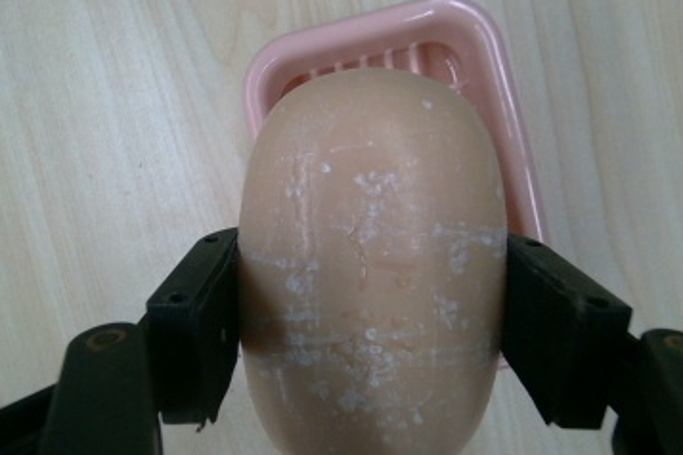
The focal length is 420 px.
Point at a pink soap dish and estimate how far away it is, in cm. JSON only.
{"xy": [431, 37], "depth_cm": 13.2}
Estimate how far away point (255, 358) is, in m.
0.08
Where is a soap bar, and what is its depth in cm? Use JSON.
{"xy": [372, 236], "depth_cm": 7.1}
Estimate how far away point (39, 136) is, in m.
0.17
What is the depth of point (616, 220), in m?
0.16
